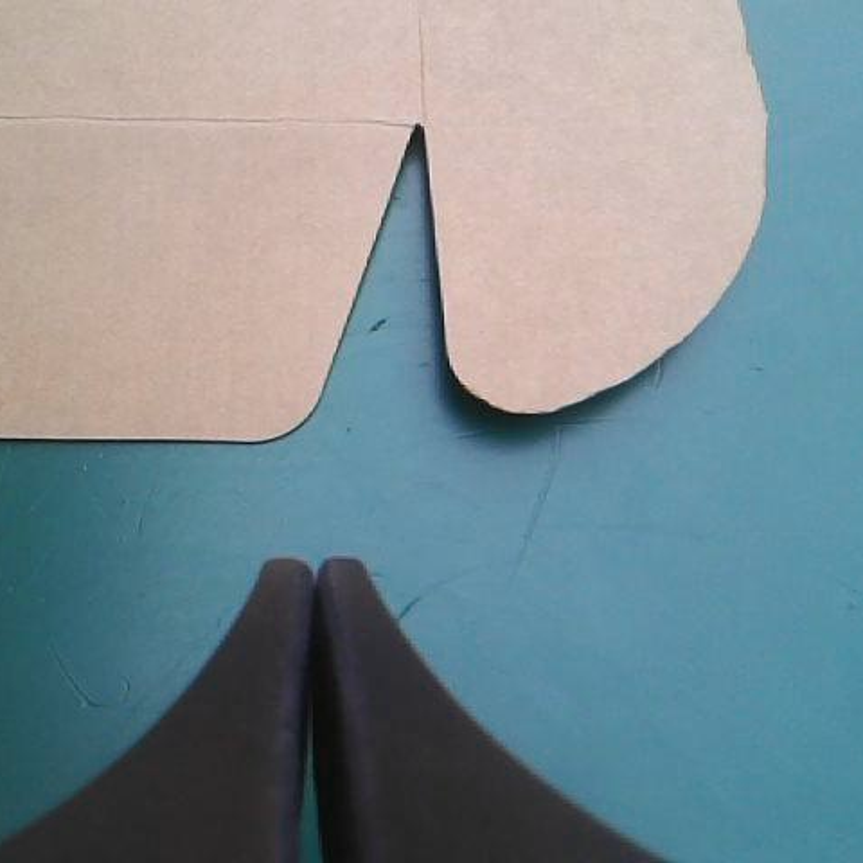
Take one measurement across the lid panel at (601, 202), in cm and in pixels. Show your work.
Actual size: about 9.0 cm
Edge pixels: (433, 208), (765, 197)
Size in pixels = sqrt((765 - 433)^2 + (208 - 197)^2) = 332 px
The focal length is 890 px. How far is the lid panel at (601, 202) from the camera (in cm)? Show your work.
Distance from the camera = focal length * actual size / size in pixels = 890 * 9.0 / 332 = 24.1 cm
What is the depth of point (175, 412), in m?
0.231
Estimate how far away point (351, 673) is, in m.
0.089
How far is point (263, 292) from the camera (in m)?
0.240
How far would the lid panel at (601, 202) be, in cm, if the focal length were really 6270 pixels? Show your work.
Distance from the camera = focal length * actual size / size in pixels = 6270 * 9.0 / 332 = 170.0 cm
